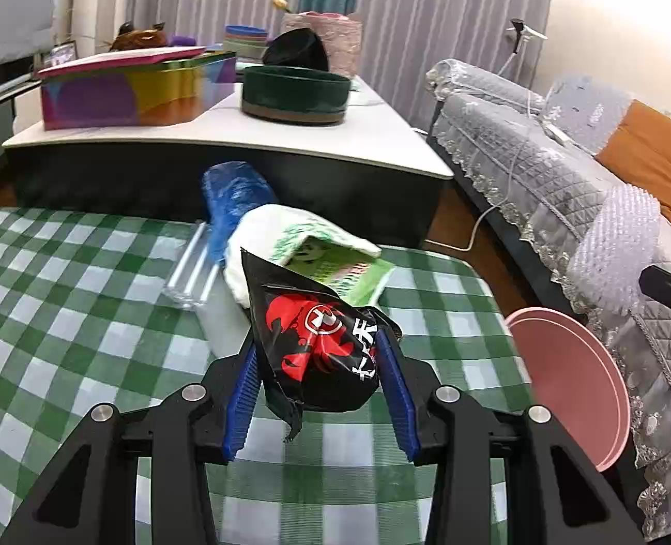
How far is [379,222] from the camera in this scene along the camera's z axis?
13.57 inches

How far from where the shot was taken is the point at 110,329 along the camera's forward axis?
0.690 ft

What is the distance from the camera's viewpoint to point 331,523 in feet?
0.48

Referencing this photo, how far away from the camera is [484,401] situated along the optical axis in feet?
0.75

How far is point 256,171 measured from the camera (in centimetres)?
28.6

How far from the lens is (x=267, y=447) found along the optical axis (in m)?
0.18

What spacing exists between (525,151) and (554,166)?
15.1 cm

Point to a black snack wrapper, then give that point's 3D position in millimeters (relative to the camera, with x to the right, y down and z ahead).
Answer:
(317,345), at (-6, 25, 109)

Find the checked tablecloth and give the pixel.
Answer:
(38, 310)

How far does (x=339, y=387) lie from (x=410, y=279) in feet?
0.77

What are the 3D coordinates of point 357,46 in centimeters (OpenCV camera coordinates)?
(6.5, -59.9, 69.3)

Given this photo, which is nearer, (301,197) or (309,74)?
(301,197)

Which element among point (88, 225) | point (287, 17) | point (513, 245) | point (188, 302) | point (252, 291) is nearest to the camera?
point (252, 291)

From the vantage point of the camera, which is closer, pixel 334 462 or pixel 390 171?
pixel 334 462

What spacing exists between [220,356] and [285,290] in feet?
0.43

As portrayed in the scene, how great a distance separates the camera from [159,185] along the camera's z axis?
297mm

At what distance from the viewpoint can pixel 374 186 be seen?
1.035 ft

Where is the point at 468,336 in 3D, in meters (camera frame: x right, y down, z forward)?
(0.127, 0.062, 0.281)

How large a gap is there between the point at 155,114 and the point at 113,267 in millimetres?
173
